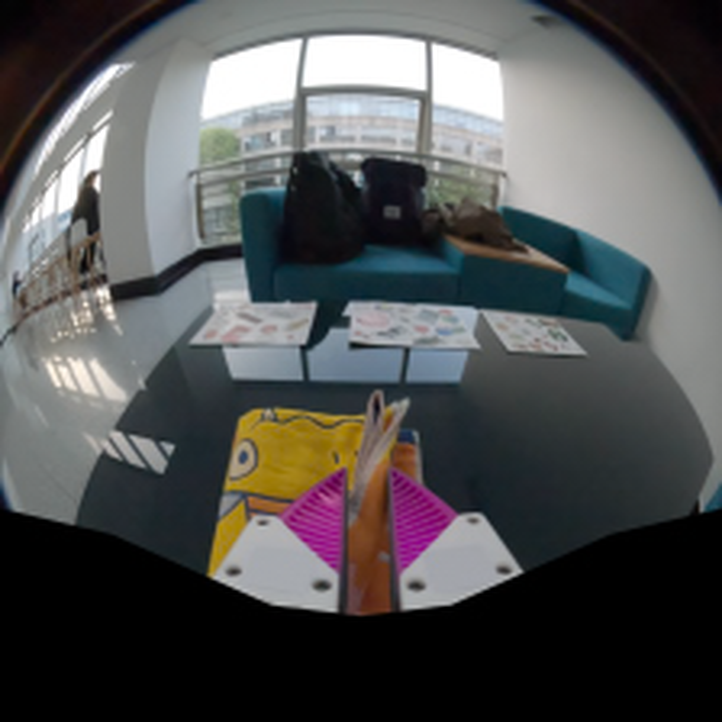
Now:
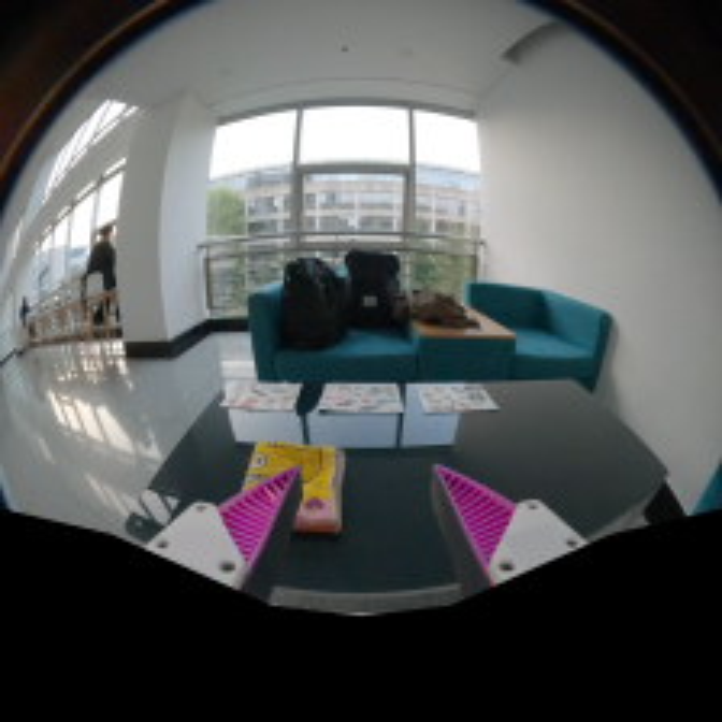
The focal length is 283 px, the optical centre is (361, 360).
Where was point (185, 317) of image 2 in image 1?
[173, 248]
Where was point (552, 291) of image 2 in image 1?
[588, 233]
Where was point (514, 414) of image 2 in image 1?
[601, 362]
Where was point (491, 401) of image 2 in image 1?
[575, 343]
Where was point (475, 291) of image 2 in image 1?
[509, 217]
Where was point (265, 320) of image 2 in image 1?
[264, 229]
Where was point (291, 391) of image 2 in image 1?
[300, 314]
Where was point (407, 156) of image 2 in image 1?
[424, 85]
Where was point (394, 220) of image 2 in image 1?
[409, 143]
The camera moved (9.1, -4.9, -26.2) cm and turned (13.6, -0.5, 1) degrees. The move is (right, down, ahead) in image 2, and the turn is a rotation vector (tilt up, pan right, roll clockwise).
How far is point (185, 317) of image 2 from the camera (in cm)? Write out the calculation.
In image 1: (173, 248)
Lens distortion: too large to triangulate
Depth ≈ 255.9 cm
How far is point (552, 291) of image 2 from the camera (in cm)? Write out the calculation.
In image 1: (588, 233)
Lens distortion: too large to triangulate
Depth ≈ 151.7 cm
